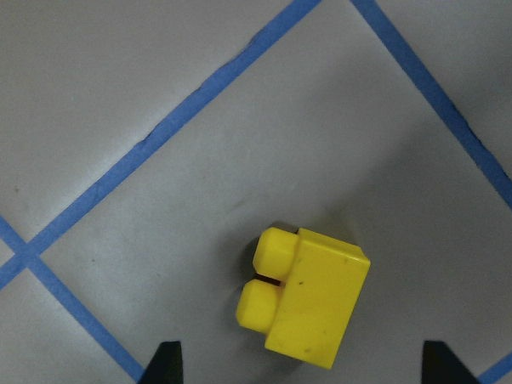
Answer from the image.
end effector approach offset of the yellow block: 4 cm
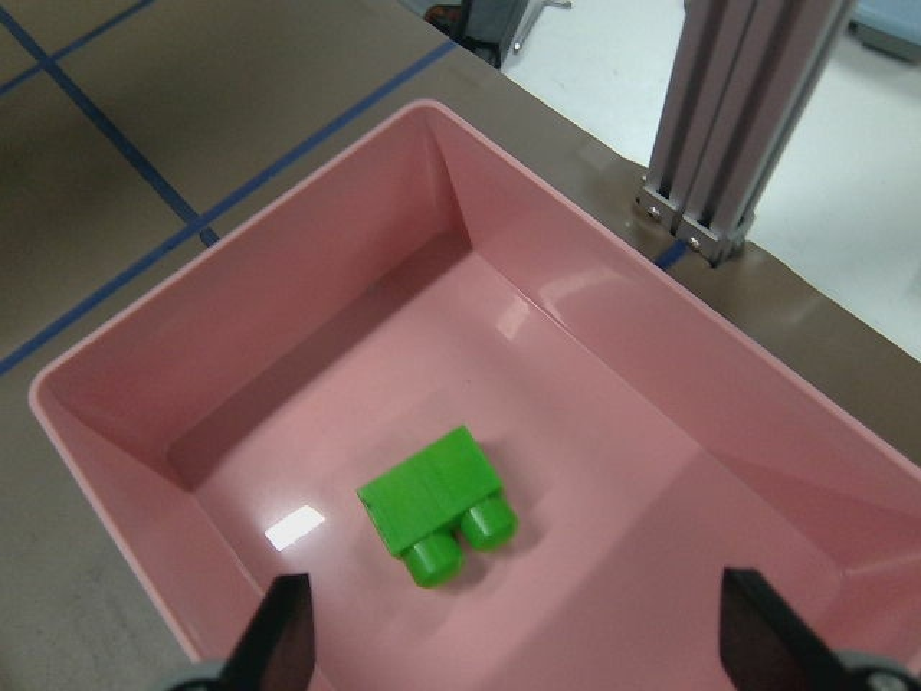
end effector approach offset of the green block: 16 cm
